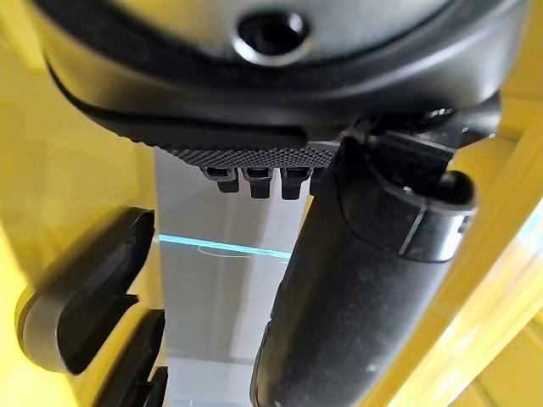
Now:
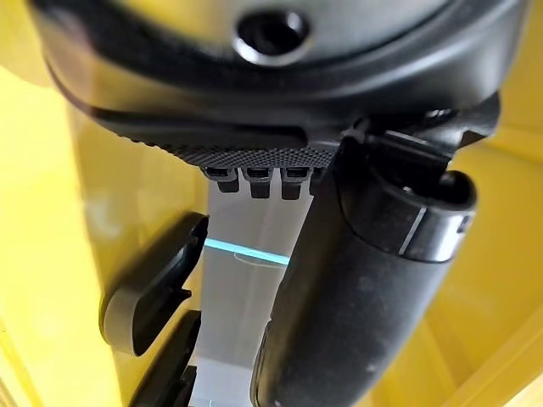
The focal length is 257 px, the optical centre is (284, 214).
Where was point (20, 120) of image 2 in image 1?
out of view
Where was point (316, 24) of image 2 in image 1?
on the gripper
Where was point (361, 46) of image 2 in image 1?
on the gripper
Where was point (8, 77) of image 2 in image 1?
out of view
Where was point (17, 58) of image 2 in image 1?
out of view
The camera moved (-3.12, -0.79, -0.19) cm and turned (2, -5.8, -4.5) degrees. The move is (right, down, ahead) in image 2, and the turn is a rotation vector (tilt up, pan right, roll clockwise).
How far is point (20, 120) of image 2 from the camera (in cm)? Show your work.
In image 1: out of view, so can't triangulate
Estimated depth ~ 11.4 cm
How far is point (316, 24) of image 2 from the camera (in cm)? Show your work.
In image 1: it moves with the camera, so can't triangulate
Estimated depth ~ 4.4 cm
